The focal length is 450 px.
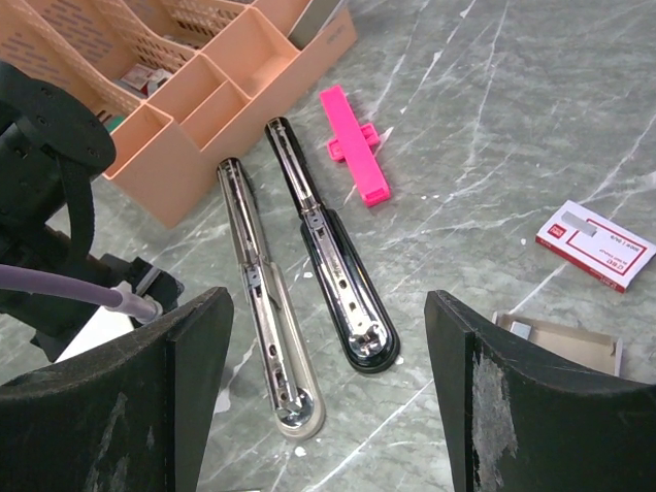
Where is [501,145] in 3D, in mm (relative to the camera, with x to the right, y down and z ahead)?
(154, -88, 389)

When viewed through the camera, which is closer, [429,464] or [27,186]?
[27,186]

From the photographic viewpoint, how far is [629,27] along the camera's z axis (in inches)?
15.97

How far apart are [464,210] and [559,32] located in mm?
229

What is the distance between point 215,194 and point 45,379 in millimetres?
425

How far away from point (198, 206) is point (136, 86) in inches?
10.79

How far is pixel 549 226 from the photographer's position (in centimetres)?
32.3

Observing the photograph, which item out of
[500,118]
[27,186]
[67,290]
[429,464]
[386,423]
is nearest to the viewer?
[67,290]

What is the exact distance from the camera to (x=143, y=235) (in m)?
0.497

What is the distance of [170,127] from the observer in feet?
1.421

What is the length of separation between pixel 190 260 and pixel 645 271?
0.387m

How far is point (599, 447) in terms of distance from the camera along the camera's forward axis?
5.2 cm

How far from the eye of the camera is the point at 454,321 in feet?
0.359

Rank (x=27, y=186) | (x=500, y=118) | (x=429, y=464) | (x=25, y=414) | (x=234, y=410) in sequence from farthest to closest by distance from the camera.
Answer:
1. (x=500, y=118)
2. (x=234, y=410)
3. (x=429, y=464)
4. (x=27, y=186)
5. (x=25, y=414)

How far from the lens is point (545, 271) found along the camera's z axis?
0.318 meters

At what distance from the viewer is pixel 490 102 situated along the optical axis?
1.375 feet

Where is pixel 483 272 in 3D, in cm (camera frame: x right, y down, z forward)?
(11.8, 2.0, 33.5)

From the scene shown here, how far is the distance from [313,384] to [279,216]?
17.4 centimetres

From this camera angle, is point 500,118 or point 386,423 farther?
point 500,118

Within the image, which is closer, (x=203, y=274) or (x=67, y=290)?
(x=67, y=290)

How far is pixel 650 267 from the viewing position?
293mm

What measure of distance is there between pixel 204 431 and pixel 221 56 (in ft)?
1.535

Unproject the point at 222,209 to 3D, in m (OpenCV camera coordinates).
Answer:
(-0.111, -0.038, 0.474)
